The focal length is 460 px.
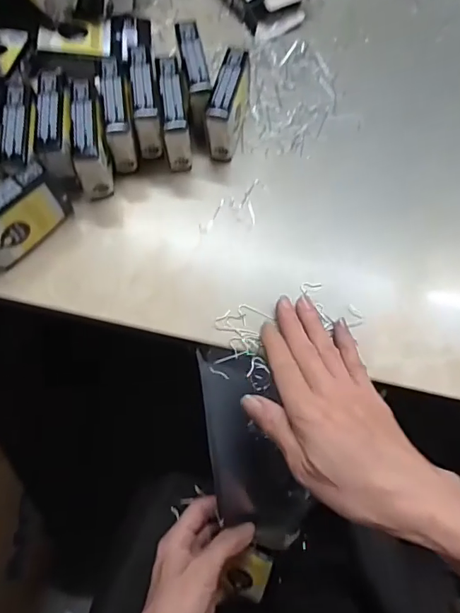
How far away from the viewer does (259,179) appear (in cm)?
39.3

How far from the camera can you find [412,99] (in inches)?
16.77

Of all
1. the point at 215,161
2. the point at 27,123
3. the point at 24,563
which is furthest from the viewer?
the point at 24,563

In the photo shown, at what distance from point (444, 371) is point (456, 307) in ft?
0.18

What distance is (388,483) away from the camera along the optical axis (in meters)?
0.26

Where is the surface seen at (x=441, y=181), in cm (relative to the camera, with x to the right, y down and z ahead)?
(18.8, -11.1, 39.5)

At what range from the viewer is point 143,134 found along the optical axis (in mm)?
363

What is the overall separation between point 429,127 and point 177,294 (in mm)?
282

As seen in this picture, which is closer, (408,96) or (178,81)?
(178,81)

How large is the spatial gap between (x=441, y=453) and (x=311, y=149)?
0.44 metres

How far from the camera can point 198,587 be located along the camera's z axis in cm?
34.9

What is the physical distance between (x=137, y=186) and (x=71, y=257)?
0.08 meters

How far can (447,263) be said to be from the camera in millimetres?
372

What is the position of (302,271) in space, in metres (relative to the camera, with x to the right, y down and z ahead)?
(0.060, -0.029, 0.369)

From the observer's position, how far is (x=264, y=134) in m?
0.41

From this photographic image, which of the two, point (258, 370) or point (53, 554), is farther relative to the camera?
point (53, 554)

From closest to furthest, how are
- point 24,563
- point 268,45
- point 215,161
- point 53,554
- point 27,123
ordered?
point 27,123 < point 215,161 < point 268,45 < point 24,563 < point 53,554

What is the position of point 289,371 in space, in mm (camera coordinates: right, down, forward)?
(41, 44, 316)

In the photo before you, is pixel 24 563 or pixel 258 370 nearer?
pixel 258 370

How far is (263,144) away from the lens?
15.89 inches

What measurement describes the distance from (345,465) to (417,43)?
42.0 centimetres

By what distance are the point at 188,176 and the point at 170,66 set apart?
87 mm

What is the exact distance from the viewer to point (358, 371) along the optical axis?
1.080ft
